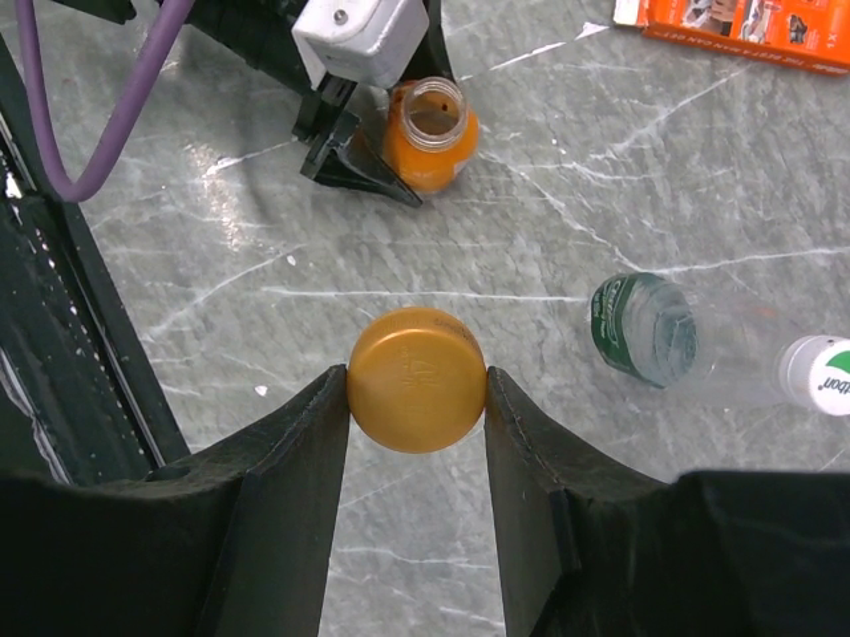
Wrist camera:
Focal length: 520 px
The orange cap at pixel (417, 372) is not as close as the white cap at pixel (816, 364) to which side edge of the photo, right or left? right
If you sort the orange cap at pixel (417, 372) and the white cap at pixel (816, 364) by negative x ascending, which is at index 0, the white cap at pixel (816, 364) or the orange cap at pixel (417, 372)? the white cap
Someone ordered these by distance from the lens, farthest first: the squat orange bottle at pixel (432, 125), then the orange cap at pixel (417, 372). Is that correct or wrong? correct
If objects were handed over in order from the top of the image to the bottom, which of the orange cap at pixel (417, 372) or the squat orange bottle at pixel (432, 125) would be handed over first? the squat orange bottle
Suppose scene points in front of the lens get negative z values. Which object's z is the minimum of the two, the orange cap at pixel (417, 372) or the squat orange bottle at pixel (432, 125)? the squat orange bottle
